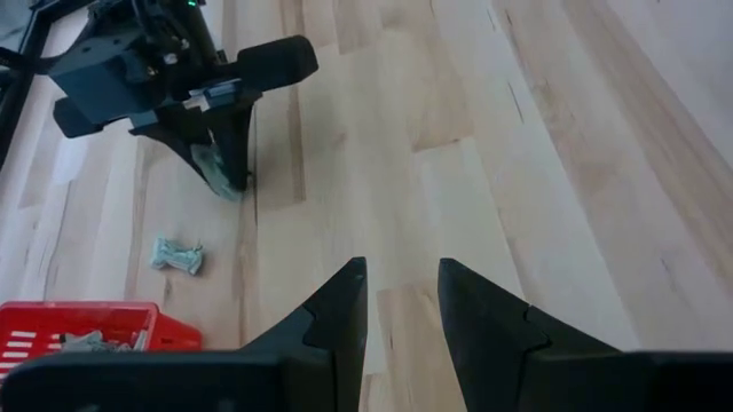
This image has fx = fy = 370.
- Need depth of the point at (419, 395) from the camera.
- I'd say 20.9 cm.
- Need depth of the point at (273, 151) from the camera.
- I'd say 31.5 cm.
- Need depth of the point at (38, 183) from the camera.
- I'd say 41.0 cm.
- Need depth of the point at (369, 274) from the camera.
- I'd say 24.6 cm.
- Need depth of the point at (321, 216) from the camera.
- I'd say 27.5 cm.
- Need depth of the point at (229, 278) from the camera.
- I'd say 28.0 cm.
